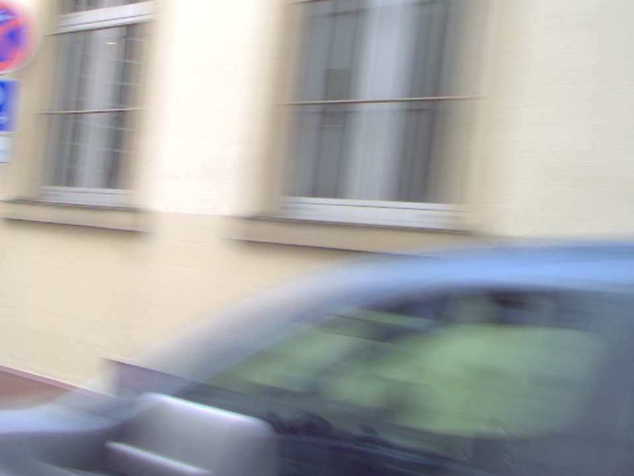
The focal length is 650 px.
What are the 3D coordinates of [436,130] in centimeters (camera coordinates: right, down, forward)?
(66, -58, 393)

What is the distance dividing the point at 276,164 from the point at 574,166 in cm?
166

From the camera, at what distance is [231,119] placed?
4320 mm

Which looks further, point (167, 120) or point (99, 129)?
point (99, 129)

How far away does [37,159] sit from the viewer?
17.0 feet

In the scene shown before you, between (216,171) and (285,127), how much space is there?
1.75 feet

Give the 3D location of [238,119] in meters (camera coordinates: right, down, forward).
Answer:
(-0.53, -0.75, 4.31)

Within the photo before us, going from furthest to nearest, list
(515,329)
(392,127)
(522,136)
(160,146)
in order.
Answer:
1. (160,146)
2. (392,127)
3. (522,136)
4. (515,329)

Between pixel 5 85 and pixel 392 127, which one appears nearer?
pixel 392 127

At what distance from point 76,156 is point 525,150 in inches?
133

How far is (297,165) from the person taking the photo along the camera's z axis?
13.8ft

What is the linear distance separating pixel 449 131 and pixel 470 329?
261 centimetres

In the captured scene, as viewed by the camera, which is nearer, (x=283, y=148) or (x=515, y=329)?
(x=515, y=329)

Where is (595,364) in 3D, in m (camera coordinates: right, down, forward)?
(0.52, 0.23, 1.32)

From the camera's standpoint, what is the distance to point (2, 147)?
16.1 feet

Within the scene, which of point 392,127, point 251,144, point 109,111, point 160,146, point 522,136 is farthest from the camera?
point 109,111

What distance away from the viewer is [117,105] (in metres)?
4.80

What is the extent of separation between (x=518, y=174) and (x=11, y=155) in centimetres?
391

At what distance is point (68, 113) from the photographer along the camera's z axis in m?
5.06

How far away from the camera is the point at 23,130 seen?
16.8 feet

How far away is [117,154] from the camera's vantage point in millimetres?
4932

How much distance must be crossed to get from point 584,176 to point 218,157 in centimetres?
215

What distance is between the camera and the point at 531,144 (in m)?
3.59
